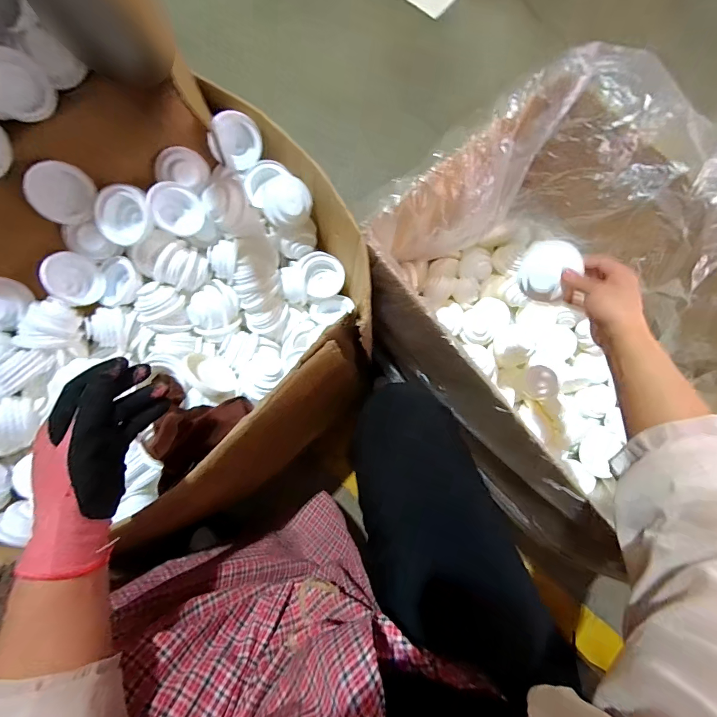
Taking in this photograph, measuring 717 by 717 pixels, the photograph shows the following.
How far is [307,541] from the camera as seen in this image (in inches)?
24.44

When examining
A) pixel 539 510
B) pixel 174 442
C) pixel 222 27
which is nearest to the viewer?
pixel 174 442

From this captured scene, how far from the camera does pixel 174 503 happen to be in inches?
16.22

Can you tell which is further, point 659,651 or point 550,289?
point 550,289

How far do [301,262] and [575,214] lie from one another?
46.7 centimetres

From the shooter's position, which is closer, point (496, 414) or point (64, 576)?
point (64, 576)

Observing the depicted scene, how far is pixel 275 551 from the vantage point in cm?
55.4

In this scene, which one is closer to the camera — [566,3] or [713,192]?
[713,192]

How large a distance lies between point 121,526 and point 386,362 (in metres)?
0.449

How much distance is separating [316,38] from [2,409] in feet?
4.446

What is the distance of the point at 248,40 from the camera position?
1.096m

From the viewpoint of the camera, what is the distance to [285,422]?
47.0 centimetres

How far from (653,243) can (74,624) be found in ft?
2.734

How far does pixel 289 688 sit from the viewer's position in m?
0.308

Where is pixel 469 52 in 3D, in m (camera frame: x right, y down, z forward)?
(0.392, -1.082, 1.258)

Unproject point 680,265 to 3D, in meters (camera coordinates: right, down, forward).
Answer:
(0.485, -0.140, 0.536)

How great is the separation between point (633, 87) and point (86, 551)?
2.806 ft

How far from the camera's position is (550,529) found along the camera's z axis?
512 millimetres

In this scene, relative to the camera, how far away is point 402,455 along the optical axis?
0.642 metres

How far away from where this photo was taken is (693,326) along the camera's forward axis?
0.584 m

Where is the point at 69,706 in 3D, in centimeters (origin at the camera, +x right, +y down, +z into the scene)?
(-21.7, 26.1, 26.7)

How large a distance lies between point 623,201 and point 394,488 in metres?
0.588

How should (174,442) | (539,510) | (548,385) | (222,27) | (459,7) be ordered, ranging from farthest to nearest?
(459,7) > (222,27) > (548,385) > (539,510) > (174,442)
